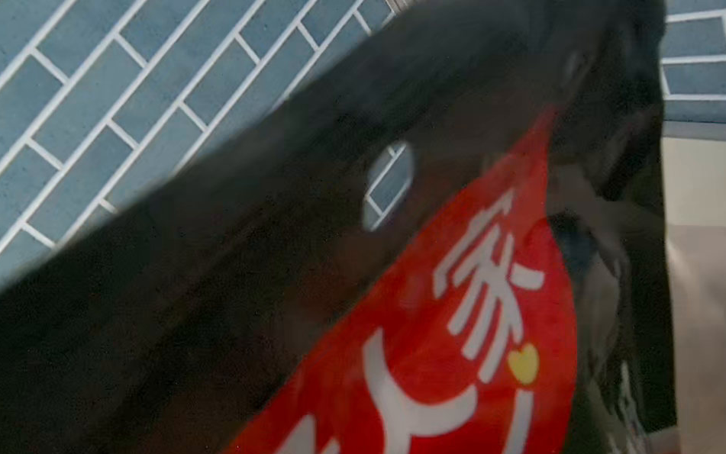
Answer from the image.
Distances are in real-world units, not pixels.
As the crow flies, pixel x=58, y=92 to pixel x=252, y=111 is 7.6 in.
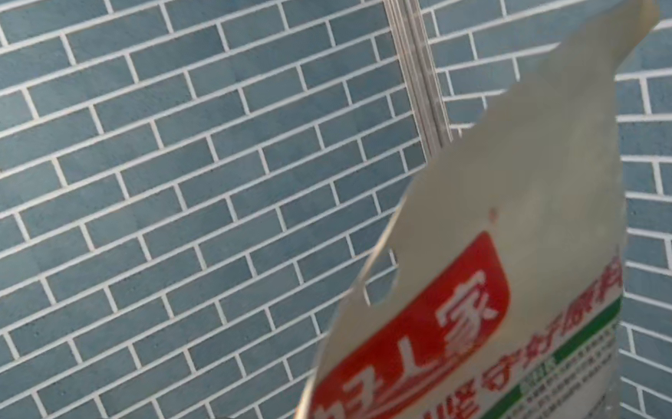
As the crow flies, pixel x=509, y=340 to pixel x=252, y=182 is 24.1 in.
